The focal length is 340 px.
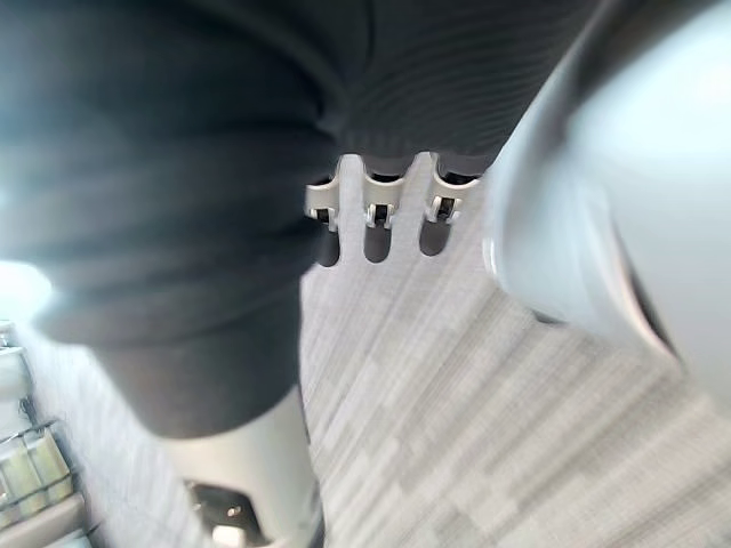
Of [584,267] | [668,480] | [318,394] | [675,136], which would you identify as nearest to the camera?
[675,136]

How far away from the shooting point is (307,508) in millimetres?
87

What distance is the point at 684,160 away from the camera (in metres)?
0.087

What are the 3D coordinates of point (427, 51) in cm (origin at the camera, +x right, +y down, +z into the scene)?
(1.3, -4.3, 6.3)

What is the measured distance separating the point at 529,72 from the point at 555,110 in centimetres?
6.2

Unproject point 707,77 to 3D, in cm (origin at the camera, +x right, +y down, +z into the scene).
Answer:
(8.7, -5.3, 8.4)

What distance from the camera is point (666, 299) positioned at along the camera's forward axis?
4.00 inches

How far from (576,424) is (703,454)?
0.155m

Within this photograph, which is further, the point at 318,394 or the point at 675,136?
the point at 318,394

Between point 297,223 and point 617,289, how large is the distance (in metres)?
0.109

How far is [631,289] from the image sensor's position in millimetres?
111

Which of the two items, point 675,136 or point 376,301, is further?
point 376,301

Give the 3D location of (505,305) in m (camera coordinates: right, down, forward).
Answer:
(0.249, 0.029, 0.584)

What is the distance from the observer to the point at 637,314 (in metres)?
0.111

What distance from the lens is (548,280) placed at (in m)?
0.143

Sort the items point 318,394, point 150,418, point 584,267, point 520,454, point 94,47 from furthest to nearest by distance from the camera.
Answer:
point 318,394
point 520,454
point 584,267
point 150,418
point 94,47

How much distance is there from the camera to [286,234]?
6.4cm

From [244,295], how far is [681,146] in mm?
112

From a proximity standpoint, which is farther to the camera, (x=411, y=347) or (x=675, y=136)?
(x=411, y=347)

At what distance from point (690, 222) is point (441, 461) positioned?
0.752 meters

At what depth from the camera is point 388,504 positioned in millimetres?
838

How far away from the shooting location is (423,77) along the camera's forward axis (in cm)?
7.0

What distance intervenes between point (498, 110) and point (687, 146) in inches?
1.92
